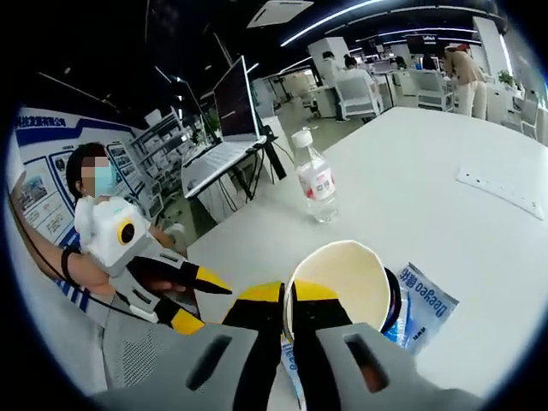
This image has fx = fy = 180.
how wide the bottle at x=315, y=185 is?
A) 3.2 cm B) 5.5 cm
B) 5.5 cm
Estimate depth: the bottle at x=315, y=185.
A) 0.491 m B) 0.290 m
B) 0.290 m
